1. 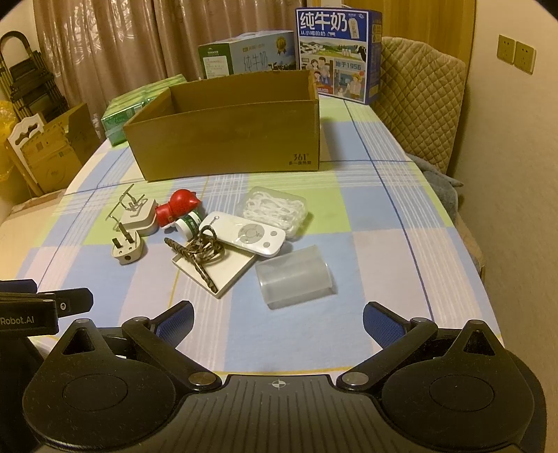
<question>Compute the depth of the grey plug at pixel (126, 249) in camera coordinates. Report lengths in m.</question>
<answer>0.321</answer>
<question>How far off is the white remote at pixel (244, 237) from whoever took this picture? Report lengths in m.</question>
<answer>0.310</answer>
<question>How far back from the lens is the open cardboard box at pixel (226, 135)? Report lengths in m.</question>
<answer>0.383</answer>
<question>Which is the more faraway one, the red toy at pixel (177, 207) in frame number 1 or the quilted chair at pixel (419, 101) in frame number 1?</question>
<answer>quilted chair</answer>
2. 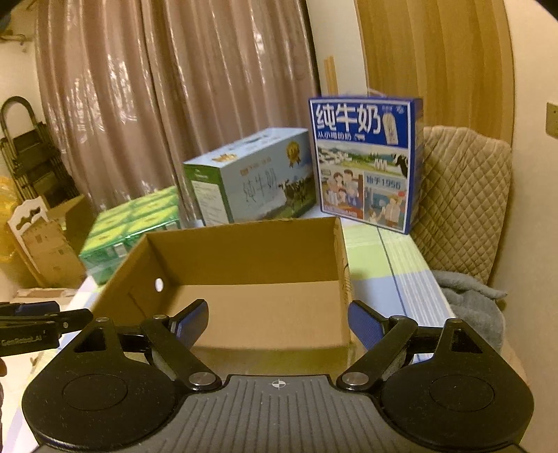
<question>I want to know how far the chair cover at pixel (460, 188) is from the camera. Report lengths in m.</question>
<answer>0.551</answer>
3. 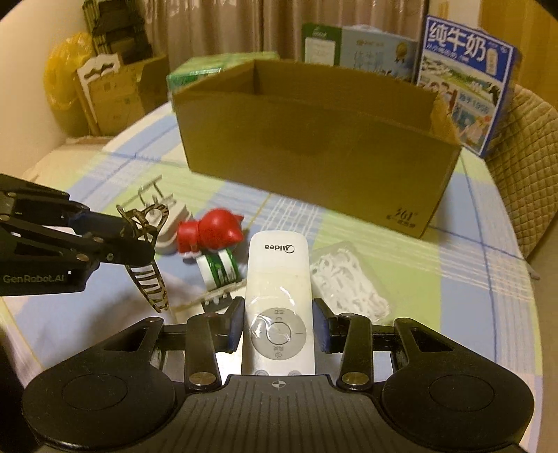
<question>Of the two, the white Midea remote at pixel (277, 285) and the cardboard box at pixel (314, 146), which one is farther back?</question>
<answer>cardboard box</answer>
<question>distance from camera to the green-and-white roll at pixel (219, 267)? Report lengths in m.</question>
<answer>0.223</answer>
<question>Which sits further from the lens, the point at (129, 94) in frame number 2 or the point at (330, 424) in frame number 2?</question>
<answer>point at (129, 94) in frame number 2</answer>
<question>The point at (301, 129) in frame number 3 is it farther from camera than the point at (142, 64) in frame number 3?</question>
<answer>No</answer>
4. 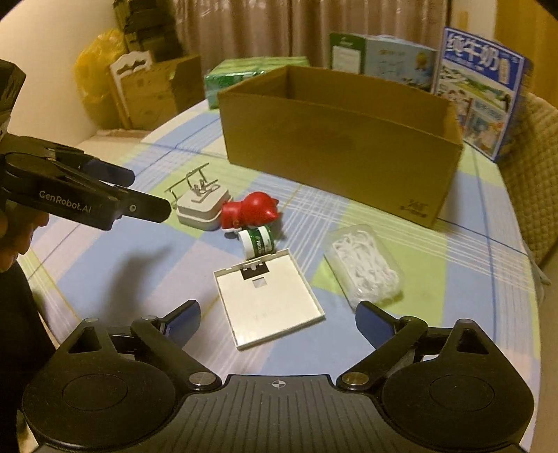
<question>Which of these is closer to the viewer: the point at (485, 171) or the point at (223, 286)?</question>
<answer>point at (223, 286)</answer>
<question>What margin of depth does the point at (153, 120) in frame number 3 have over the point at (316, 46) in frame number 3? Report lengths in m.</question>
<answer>0.104</answer>
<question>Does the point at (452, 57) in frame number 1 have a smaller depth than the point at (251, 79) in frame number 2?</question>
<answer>Yes</answer>
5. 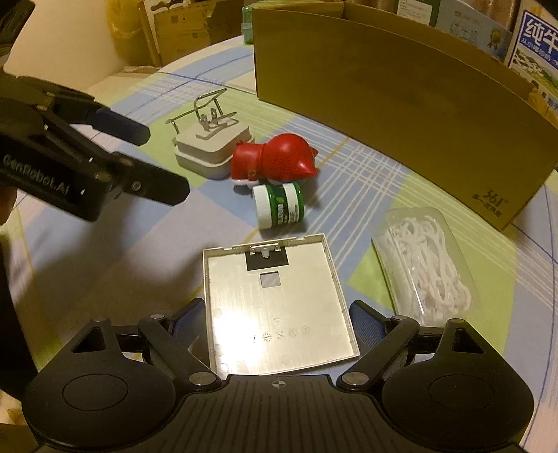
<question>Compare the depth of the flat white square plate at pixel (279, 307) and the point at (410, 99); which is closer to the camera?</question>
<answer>flat white square plate at pixel (279, 307)</answer>
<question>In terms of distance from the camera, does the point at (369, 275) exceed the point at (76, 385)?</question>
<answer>Yes</answer>
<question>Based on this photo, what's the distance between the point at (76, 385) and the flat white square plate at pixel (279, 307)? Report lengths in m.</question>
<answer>0.114</answer>
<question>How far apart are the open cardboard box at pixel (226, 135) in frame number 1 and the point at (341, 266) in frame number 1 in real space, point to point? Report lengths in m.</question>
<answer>0.261</answer>
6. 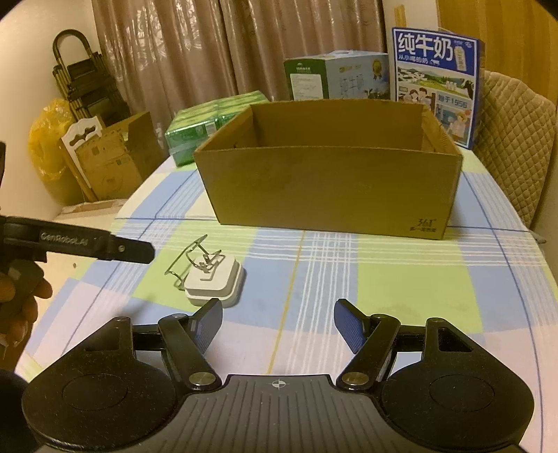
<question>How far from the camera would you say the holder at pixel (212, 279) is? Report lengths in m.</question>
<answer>0.288</answer>
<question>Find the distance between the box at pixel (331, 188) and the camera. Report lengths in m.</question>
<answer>0.303</answer>
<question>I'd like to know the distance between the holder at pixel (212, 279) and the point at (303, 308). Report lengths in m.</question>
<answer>0.106</answer>
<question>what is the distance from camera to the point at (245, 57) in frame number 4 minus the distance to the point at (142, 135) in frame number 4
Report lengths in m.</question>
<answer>0.268</answer>
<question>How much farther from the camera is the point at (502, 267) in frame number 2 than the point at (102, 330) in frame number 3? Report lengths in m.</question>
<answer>0.447</answer>
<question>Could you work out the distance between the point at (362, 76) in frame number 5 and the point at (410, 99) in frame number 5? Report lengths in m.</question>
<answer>0.049</answer>
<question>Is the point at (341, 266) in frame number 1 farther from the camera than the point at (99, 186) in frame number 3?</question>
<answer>No</answer>
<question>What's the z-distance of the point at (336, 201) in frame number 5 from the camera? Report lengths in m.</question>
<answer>0.212</answer>
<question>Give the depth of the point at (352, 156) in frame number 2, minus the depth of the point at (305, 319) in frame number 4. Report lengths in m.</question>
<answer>0.266</answer>
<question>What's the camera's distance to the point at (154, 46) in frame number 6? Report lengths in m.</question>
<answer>1.205</answer>
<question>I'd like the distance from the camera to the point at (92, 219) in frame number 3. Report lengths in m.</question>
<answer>0.151</answer>
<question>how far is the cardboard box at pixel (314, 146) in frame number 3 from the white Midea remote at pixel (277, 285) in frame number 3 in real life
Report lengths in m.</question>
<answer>0.168</answer>
